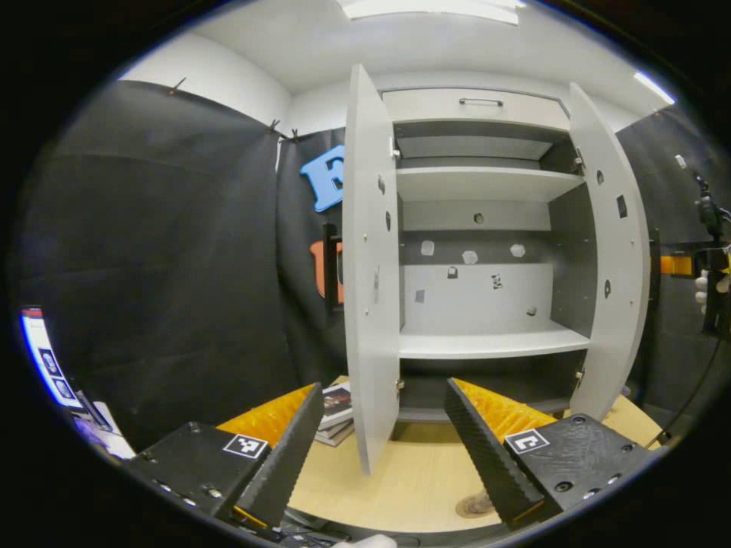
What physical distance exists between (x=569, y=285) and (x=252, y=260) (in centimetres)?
109.9

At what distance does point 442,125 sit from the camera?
45.2 centimetres

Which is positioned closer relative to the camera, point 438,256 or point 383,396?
point 383,396

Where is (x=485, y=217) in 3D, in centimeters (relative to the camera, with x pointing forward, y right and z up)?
(65.4, 35.9, 19.7)

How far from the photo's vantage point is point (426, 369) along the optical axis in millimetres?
696

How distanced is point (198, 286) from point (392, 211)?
0.72m

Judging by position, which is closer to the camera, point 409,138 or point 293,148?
point 409,138

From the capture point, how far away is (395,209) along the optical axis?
0.45 meters

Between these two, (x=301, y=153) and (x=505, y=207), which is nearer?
(x=505, y=207)

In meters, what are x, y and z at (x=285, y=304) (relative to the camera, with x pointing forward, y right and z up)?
(1.091, -0.379, -0.158)

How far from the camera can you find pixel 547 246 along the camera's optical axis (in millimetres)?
598

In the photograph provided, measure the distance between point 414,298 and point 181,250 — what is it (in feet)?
2.59

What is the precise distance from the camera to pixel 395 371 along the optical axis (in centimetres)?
41.8

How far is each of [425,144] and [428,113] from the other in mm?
158

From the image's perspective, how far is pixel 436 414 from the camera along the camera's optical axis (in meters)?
0.46

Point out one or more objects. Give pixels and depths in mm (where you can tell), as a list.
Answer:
- lit screen [43,358]
- white cabinet [493,344]: 465 mm
- round coaster [471,505]

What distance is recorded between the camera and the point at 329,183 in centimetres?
103.0

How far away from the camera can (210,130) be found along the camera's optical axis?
2.038 feet
